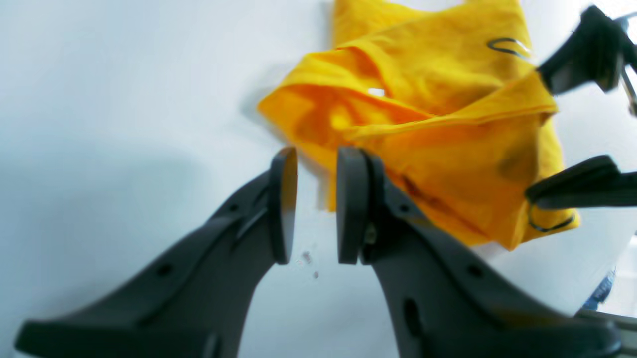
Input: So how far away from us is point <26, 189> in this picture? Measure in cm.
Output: 19.2
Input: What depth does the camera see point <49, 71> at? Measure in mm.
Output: 202
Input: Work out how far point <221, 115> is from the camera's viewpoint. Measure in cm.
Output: 21.7
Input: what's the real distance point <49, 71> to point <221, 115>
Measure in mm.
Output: 132
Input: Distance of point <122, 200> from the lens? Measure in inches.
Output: 7.9
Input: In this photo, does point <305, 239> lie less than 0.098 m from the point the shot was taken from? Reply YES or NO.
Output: NO
